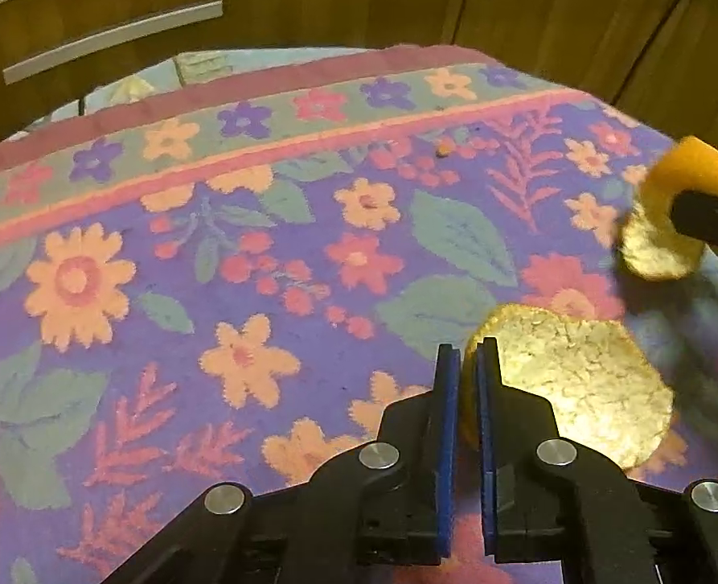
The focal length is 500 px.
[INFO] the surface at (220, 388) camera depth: 15.3 centimeters
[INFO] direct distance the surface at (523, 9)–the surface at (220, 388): 45.9 centimeters
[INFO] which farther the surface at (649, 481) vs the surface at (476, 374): the surface at (649, 481)
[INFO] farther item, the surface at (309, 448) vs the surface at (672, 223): the surface at (672, 223)
